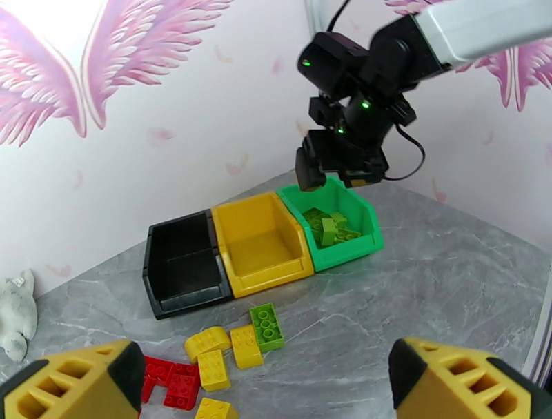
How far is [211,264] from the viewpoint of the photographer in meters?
0.503

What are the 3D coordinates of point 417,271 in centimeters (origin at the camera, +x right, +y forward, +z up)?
(23.3, 40.1, -8.6)

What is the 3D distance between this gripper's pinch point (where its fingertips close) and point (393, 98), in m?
0.254

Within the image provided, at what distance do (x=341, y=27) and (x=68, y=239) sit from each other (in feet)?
2.702

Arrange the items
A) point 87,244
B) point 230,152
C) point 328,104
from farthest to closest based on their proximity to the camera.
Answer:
1. point 230,152
2. point 87,244
3. point 328,104

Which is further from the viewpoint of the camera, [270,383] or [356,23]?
[356,23]

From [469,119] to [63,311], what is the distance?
913 mm

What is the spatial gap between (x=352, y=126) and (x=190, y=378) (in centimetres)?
34.0

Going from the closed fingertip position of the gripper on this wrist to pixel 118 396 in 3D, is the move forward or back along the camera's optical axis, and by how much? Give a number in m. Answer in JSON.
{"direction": "back", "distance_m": 0.022}

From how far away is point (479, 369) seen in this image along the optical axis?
5.6 cm

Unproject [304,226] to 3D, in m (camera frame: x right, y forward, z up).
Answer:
(0.053, 0.418, -0.015)

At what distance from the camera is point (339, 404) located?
25.7cm

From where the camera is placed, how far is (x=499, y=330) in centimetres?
26.5

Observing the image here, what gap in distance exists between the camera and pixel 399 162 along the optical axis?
668 mm

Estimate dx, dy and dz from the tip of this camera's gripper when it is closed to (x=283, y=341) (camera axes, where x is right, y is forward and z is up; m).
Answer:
(0.016, 0.239, -0.104)

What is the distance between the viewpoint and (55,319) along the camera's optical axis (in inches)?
16.46

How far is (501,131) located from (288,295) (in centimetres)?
52.6

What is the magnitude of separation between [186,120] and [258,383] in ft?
1.695

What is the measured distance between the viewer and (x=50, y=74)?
37.3 cm

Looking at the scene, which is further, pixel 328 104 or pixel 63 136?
pixel 63 136

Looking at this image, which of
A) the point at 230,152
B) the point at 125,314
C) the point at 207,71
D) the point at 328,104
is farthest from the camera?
the point at 230,152

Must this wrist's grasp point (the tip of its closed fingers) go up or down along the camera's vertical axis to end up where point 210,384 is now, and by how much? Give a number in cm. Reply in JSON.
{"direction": "down", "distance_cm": 14.5}

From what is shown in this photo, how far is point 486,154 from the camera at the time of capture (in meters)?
0.462

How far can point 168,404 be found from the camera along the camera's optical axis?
0.866 feet

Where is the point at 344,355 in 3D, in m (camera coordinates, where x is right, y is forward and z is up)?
(0.093, 0.311, -0.169)

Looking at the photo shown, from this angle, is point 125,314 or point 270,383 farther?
point 125,314

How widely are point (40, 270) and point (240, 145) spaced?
559 millimetres
